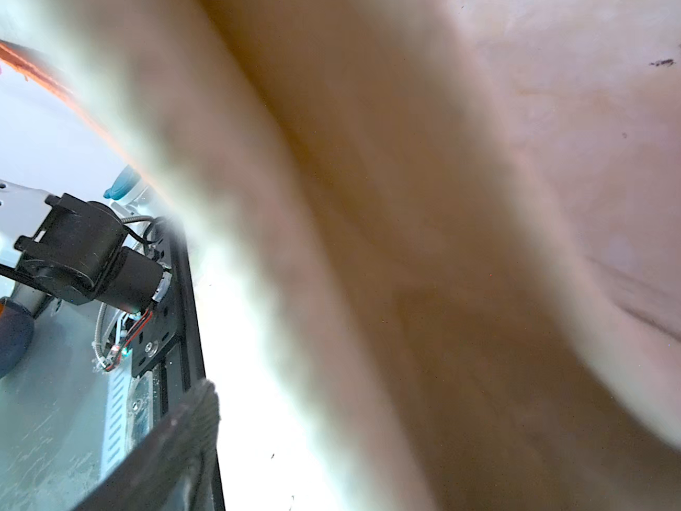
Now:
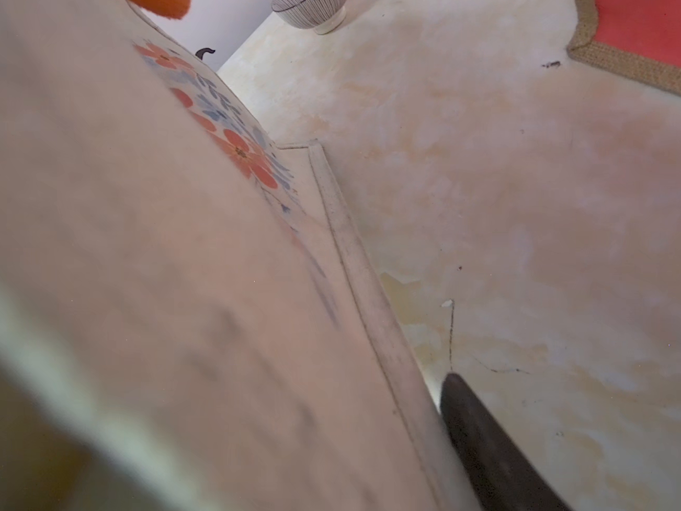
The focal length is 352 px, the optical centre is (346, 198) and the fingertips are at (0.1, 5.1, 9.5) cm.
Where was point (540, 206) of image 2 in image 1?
[646, 216]
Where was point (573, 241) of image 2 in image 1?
out of view
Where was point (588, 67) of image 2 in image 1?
out of view
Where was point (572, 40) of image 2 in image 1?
out of view
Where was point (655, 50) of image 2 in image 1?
out of view
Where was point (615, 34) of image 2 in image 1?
out of view
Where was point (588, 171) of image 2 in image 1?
out of view
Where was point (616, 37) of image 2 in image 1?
out of view
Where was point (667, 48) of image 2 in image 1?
out of view
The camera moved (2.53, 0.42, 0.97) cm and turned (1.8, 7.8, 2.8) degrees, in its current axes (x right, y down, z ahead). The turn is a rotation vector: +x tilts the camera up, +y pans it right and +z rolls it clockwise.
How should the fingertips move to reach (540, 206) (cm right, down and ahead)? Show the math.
Same point in image 1: (646, 216)
Lens distortion: small
Without the rotation = (646, 216) rotated by (-1.8, -7.8, -2.8) degrees = (573, 213)
Parallax in x = 573 − 540 = 33 px
Pixels from centre = 573 − 346 = 227 px
Depth = (focal length × move right − pixels from centre × move ahead) ÷ parallax = (352 × 2.53 − 227 × 0.97) ÷ 33 = (890.56 − 220.19) ÷ 33 = 670.37 ÷ 33 = 20.3 cm
Right of the camera = (x − centre x) × depth ÷ focal length = (540 − 346) × 20.3 ÷ 352 = 11.2 cm
Down from the camera = (y − centre y) × depth ÷ focal length = (206 − 198) × 20.3 ÷ 352 = 0.5 cm
From the fingertips = (right, down, depth) − fingertips = (11.2, 0.5, 20.3) − (0.1, 5.1, 9.5) = (11.1, -4.6, 10.8) cm
Between the fingers? no
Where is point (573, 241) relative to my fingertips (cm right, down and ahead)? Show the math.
Same point in image 1: out of view, so can't triangulate
Estimated depth ≈ 18.7 cm
Right of the camera = (x − centre x) × depth ÷ focal length = (573 − 346) × 18.7 ÷ 352 = 12.1 cm
Down from the camera = (y − centre y) × depth ÷ focal length = (241 − 198) × 18.7 ÷ 352 = 2.3 cm
From the fingertips = (right, down, depth) − fingertips = (12.1, 2.3, 18.7) − (0.1, 5.1, 9.5) = (12.0, -2.8, 9.2) cm
Between the fingers? no
